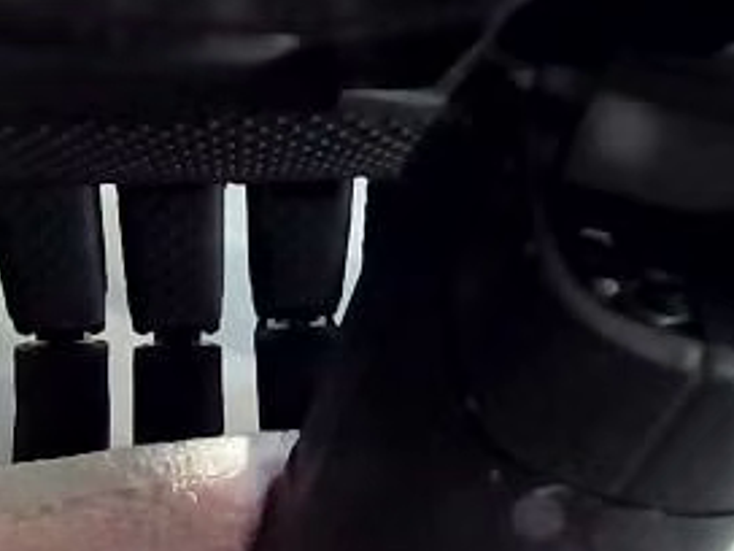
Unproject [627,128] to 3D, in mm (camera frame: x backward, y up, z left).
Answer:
(-55, 9, -16)

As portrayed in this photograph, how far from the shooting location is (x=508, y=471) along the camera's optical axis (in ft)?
0.193

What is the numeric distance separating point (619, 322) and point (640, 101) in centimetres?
1.3

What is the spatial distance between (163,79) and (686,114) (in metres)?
0.033

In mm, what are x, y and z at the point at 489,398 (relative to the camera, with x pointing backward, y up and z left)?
(-58, -9, -9)

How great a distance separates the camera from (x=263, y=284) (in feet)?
0.391

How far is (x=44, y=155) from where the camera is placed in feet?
0.232

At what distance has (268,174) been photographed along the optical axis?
75mm

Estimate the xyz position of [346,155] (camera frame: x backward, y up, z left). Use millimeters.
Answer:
(-73, 10, 2)

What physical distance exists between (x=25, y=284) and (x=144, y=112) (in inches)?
2.41

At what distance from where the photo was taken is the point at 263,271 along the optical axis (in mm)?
119

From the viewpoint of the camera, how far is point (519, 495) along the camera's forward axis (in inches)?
2.34

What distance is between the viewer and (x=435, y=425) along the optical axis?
0.201 feet

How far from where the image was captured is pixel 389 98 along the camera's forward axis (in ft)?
0.202

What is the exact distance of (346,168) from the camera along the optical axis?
0.076 m
